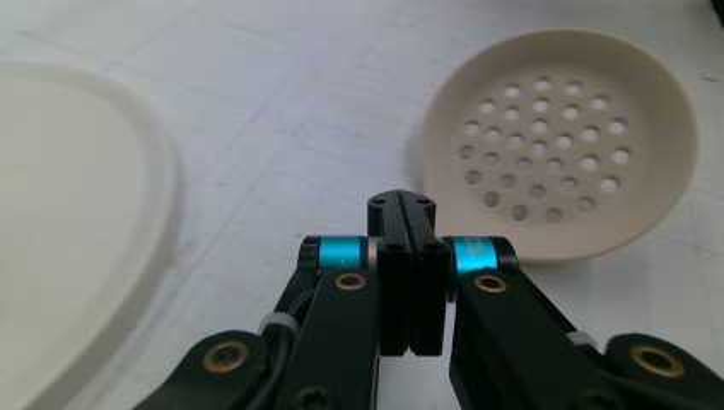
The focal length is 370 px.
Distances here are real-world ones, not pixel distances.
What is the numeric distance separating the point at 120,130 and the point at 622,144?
225 mm

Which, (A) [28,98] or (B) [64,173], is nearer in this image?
(B) [64,173]

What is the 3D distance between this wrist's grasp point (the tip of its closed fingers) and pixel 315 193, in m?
0.071

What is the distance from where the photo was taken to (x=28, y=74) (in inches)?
7.85

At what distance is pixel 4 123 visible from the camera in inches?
6.95

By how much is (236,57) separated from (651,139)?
0.745ft

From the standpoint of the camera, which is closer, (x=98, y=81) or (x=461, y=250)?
(x=461, y=250)

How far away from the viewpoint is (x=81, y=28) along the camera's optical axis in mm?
248

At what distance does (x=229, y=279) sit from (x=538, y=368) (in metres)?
0.125

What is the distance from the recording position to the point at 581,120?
154 mm

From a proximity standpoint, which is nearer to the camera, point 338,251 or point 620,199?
point 338,251

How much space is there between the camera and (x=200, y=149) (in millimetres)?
188

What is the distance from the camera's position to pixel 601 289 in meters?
0.155

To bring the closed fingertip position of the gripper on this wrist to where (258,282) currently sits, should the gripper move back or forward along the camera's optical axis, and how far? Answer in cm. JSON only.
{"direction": "forward", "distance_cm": 3.4}

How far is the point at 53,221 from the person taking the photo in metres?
0.147

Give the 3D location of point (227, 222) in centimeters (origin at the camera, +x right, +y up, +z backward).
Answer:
(-5.9, -0.8, -16.3)

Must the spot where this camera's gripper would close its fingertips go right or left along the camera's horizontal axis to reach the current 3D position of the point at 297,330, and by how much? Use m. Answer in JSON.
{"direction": "left", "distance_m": 0.021}

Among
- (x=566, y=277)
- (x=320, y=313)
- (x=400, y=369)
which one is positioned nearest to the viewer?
(x=320, y=313)

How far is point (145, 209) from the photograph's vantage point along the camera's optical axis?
0.153 meters

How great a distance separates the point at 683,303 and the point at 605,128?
0.080m

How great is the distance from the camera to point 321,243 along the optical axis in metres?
0.083

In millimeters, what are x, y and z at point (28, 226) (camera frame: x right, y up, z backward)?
(-132, -8, -145)

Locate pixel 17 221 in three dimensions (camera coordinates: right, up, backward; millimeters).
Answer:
(-137, -6, -146)

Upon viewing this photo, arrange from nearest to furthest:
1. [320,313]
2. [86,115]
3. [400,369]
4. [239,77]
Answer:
[320,313] < [400,369] < [86,115] < [239,77]

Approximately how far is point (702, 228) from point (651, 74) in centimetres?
8.9

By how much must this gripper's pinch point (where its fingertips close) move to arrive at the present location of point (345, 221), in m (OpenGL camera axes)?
(-0.017, 0.000, -0.054)

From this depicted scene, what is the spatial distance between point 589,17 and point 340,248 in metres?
0.334
